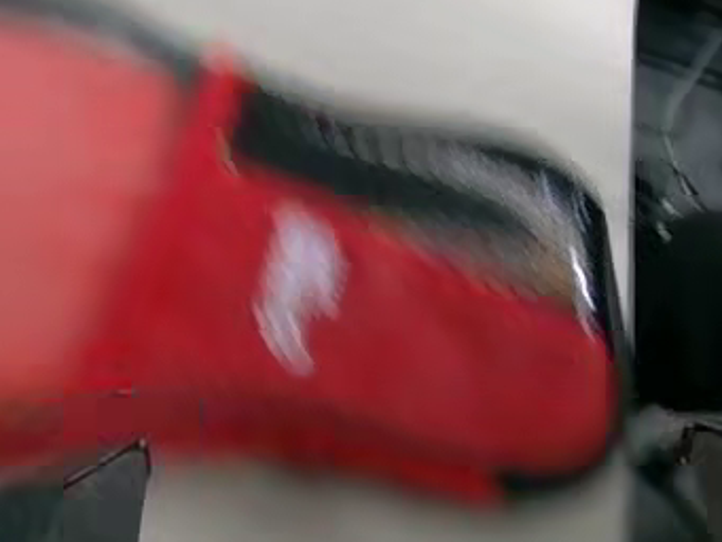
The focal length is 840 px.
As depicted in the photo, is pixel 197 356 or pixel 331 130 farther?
pixel 331 130

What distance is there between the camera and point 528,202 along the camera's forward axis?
242 millimetres

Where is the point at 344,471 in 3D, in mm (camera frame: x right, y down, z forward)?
(-4, 43, 175)

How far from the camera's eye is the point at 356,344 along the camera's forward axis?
0.600 ft

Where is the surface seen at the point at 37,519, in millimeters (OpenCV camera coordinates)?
(-29, 22, 71)

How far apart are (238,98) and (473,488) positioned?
0.441ft

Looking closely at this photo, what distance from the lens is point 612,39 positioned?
40.6cm

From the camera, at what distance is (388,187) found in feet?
0.76

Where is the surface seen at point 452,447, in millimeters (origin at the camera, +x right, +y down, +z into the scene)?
(19, 37, 173)

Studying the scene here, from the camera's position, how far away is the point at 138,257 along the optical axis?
0.619ft

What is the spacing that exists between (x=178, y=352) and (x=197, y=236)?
0.04 meters

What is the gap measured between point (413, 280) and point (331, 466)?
0.170ft

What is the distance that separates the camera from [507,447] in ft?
0.58

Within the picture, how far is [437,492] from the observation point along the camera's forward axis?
0.18 metres

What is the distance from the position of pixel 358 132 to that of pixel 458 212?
4.3 centimetres

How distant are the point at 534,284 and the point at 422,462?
62 millimetres

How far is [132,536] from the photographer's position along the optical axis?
9.4 centimetres

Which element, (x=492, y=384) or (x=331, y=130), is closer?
(x=492, y=384)

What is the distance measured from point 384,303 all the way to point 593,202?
9.0 cm

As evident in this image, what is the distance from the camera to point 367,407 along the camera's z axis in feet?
0.56
